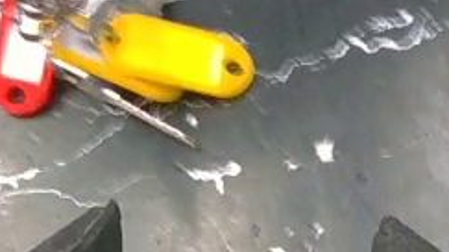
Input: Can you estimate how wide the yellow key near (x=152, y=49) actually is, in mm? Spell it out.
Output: nineteen millimetres
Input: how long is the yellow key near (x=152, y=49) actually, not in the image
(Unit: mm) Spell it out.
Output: forty-eight millimetres
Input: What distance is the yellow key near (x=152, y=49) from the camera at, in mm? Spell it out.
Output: two hundred nineteen millimetres
